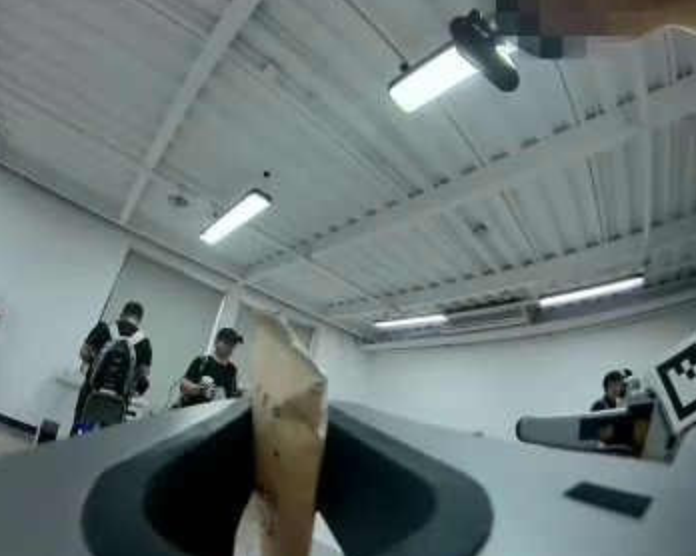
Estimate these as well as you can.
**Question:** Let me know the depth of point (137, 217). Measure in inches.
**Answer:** 123.0 in.

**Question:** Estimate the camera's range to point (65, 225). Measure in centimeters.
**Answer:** 255.9 cm.

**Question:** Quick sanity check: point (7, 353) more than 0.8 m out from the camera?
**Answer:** Yep.

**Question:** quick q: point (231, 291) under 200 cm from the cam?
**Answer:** Nope.

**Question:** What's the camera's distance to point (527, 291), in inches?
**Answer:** 155.6 in.

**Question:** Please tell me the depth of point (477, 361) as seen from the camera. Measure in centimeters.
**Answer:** 479.5 cm.

